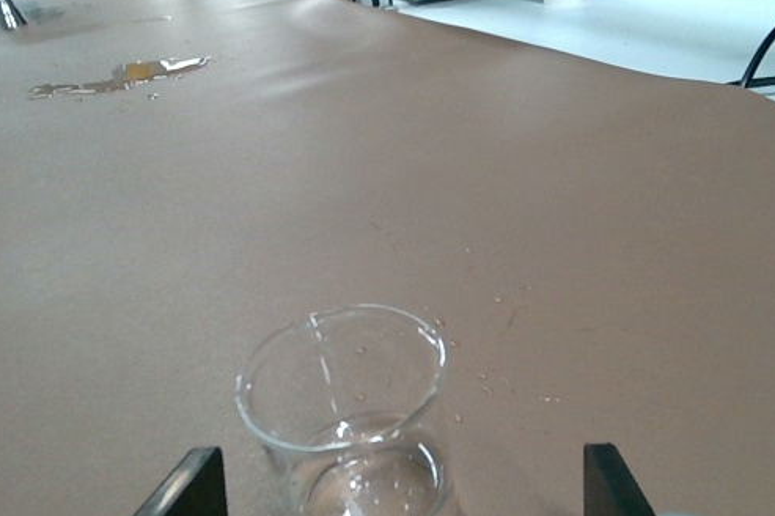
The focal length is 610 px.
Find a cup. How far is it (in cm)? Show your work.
Position in the image: (340, 389)
Endpoints: (272, 459), (444, 447)
Span in pixels = √((444 − 272)² + (459 − 447)²) = 172 px
Actual span ≈ 5.5 cm
Distance from the camera = focal length × actual span ÷ span in pixels = 610 × 5.5 ÷ 172 = 19.5 cm
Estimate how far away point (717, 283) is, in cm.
24.7
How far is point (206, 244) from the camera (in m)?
0.312
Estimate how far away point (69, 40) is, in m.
0.807
